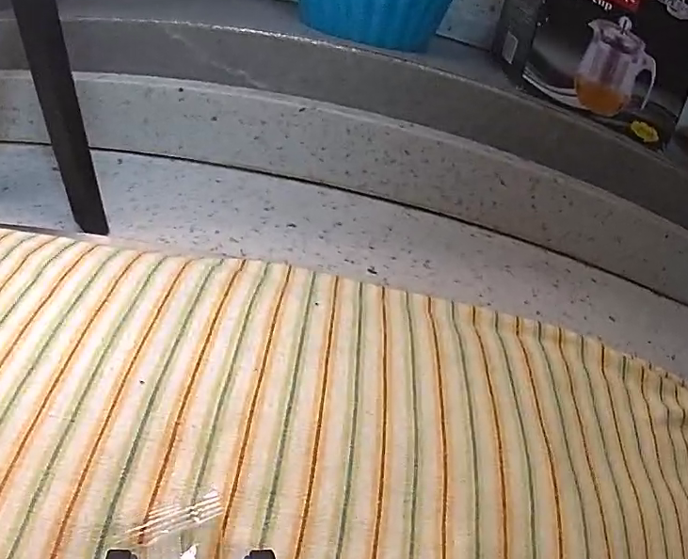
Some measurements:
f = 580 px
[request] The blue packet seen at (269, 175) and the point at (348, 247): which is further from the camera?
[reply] I can't find the blue packet in this picture.
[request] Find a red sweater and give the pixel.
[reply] I can't spot any red sweater.
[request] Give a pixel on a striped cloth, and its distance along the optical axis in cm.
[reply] (389, 412), 16.9 cm
